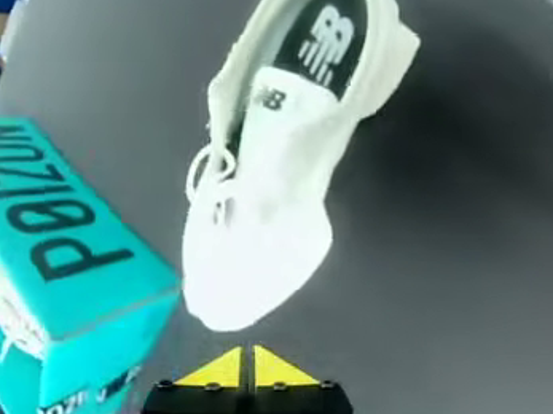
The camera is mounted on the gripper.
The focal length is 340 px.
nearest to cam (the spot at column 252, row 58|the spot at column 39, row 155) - The spot at column 252, row 58
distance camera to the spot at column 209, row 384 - 79 millimetres
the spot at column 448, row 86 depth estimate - 215 millimetres
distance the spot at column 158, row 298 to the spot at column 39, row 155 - 254 millimetres
